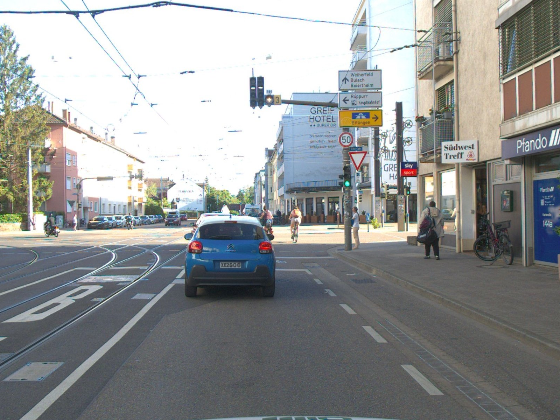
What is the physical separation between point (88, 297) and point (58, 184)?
203 feet

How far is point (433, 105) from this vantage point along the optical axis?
2011 centimetres

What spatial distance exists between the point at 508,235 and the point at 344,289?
481 centimetres

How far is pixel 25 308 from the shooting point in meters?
9.44

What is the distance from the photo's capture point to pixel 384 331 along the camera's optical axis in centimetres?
767

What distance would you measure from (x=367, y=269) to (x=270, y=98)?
29.0 feet

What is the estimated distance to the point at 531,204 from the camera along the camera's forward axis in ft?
43.8

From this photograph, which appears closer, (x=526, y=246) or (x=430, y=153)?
(x=526, y=246)

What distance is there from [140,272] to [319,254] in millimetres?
8566

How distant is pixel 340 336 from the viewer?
7309 millimetres

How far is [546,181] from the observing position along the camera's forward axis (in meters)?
12.8

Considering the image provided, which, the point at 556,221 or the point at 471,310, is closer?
the point at 471,310

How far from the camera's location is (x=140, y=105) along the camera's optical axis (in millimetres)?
20985

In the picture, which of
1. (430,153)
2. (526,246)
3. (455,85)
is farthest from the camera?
(430,153)

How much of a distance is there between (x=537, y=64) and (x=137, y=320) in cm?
940

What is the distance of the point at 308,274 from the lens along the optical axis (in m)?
14.7

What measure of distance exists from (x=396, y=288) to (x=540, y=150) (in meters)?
4.18

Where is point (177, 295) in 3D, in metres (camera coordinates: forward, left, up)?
(10.60, 1.91, -1.54)

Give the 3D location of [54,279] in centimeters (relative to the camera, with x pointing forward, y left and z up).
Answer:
(1320, 529, -156)

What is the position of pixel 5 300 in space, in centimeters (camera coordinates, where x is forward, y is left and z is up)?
(1029, 500, -157)

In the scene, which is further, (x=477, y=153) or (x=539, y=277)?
(x=477, y=153)

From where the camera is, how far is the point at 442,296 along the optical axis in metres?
9.78

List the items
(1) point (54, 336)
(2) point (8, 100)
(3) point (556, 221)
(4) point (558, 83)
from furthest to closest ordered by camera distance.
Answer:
(2) point (8, 100) → (3) point (556, 221) → (4) point (558, 83) → (1) point (54, 336)
